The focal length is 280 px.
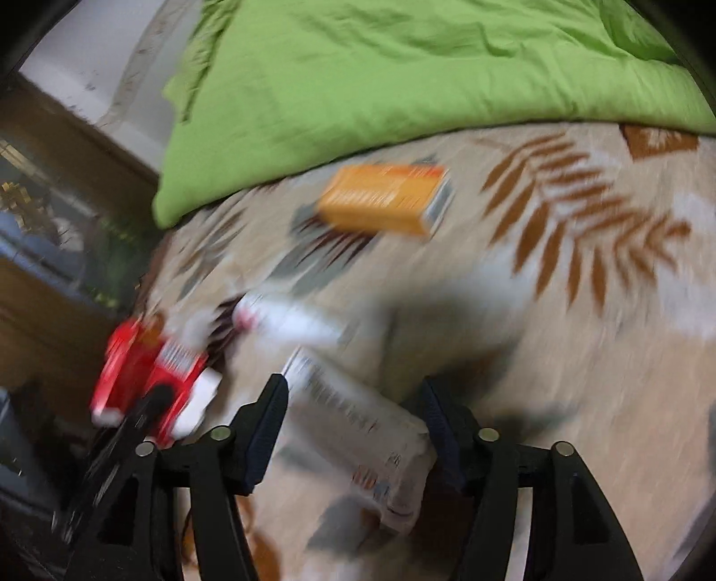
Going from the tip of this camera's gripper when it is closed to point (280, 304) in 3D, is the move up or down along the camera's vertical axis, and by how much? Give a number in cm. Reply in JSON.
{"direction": "up", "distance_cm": 4.0}

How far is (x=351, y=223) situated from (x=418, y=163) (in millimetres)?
79

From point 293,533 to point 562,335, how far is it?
0.190m

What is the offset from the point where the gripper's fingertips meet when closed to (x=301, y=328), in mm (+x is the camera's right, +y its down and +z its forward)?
(-33, -25, 38)

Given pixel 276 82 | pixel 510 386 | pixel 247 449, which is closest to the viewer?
pixel 247 449

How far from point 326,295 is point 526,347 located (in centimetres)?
13.5

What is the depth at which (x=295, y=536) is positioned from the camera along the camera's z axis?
0.126 m

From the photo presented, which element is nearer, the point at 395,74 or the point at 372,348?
the point at 372,348

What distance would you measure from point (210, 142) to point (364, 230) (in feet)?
1.077

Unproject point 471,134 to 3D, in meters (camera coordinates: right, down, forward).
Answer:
(0.101, -0.149, 0.184)

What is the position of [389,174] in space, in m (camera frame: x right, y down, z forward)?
(0.026, -0.096, 0.179)

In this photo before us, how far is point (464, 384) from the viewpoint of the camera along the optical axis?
0.398 ft

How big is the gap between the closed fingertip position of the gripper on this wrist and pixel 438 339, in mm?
49

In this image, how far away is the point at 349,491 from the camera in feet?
0.414

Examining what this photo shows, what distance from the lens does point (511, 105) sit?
0.145m

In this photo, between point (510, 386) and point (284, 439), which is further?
point (284, 439)

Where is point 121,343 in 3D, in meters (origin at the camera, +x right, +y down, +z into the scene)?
(-0.161, 0.024, 0.140)

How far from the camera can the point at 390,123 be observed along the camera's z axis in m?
0.209

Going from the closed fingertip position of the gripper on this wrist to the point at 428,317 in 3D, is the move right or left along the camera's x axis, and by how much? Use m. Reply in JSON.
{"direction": "right", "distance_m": 0.040}

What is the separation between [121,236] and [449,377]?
114.0 cm

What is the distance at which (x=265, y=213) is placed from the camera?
304 mm

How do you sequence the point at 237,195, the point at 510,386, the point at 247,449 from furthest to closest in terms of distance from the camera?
1. the point at 237,195
2. the point at 510,386
3. the point at 247,449

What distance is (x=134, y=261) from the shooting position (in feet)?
2.578

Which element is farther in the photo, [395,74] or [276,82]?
[276,82]

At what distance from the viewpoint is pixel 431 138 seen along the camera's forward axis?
207 mm

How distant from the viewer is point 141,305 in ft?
1.639
